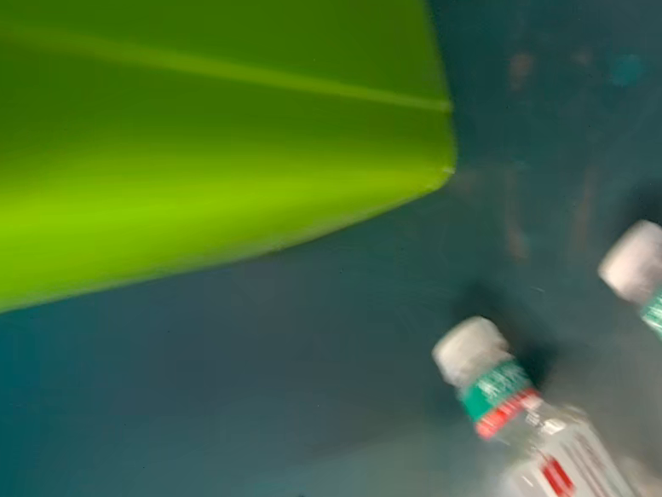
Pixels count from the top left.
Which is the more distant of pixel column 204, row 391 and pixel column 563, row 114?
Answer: Of pixel column 204, row 391 and pixel column 563, row 114, the one farther from the camera is pixel column 204, row 391.
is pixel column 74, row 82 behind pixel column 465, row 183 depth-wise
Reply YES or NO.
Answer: NO.
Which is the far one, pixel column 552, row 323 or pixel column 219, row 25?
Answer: Given pixel column 552, row 323 and pixel column 219, row 25, the farther one from the lens is pixel column 552, row 323.
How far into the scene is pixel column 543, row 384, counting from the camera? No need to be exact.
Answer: The range from the camera to pixel column 543, row 384 is 35cm.
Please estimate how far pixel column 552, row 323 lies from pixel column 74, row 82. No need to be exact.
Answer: Measured in 3D, the distance from pixel column 552, row 323 to pixel column 74, row 82 is 27cm.
